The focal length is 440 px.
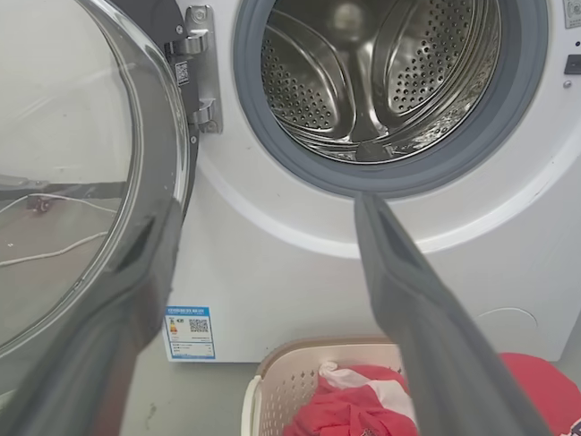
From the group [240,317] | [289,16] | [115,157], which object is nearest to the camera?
[115,157]

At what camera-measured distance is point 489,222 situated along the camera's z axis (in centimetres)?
56.3

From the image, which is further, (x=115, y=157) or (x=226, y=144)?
(x=226, y=144)

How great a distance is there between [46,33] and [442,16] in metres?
0.687

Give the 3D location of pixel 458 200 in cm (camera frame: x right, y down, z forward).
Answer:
(21.2, -2.2, 55.9)

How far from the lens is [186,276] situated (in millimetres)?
607

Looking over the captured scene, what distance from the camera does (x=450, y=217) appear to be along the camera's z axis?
57.1 centimetres

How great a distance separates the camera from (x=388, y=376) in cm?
58.8

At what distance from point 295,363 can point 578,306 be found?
40.8cm

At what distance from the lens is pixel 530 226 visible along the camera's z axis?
55.7 centimetres

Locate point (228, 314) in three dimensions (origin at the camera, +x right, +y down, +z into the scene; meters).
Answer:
(-0.090, 0.138, 0.647)

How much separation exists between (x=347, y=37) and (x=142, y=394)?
0.705 meters

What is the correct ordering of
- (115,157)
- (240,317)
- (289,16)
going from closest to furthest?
(115,157) < (240,317) < (289,16)

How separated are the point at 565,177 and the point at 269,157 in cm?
35.4

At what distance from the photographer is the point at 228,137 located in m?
0.521

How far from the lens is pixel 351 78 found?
84.8cm

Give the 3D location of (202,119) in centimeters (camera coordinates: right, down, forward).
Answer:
(-9.9, -11.0, 48.6)

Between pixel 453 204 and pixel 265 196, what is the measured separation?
0.239 meters

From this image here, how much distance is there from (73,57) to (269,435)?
46.2 cm

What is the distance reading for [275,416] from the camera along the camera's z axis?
56.7 cm

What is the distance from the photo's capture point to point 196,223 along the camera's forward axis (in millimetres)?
560

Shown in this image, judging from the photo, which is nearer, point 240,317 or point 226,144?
point 226,144

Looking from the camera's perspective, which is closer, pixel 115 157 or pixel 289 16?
pixel 115 157
